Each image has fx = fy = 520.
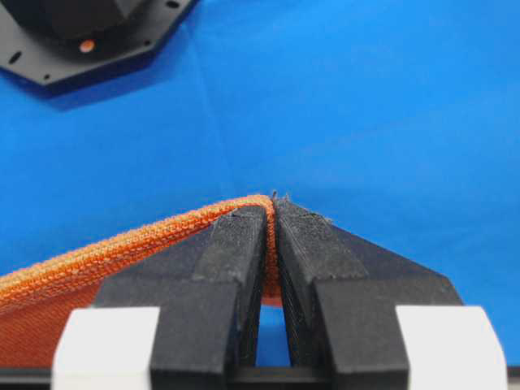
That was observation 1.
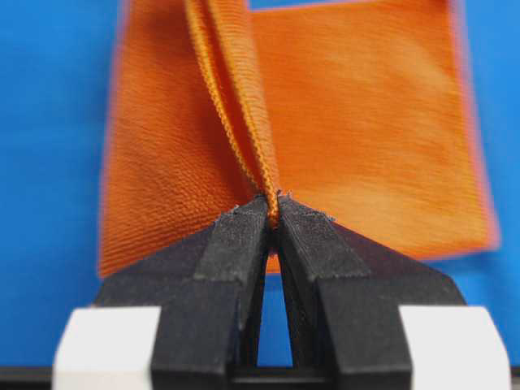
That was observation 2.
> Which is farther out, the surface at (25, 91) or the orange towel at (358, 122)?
The surface at (25, 91).
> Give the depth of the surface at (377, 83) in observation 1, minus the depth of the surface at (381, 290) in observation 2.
27.6 cm.
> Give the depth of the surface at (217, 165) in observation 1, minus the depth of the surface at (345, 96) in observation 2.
9.9 cm.
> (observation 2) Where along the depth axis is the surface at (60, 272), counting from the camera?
About 24.6 cm.
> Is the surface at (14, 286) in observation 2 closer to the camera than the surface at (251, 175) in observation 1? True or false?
True.
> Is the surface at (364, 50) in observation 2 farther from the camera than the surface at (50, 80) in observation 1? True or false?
False.
